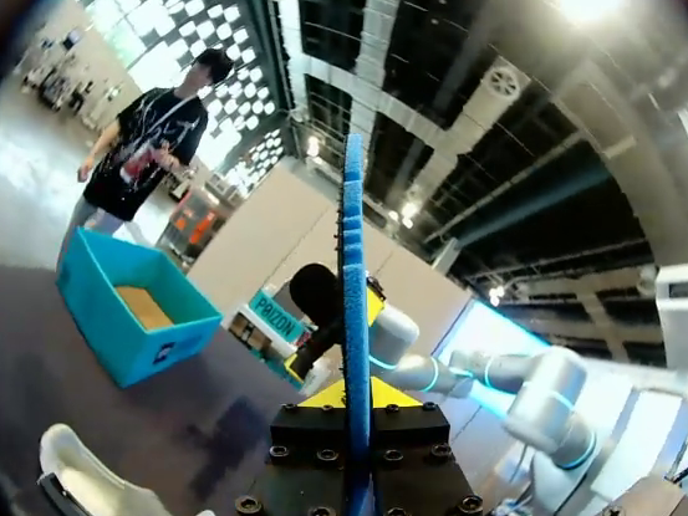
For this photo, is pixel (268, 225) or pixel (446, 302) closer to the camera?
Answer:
pixel (446, 302)
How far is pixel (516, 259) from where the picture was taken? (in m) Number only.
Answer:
5.50
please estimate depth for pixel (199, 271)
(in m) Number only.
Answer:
2.54
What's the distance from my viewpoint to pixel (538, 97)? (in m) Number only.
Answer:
2.47
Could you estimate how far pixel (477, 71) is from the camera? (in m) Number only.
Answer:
2.83
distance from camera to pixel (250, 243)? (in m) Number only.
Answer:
2.55
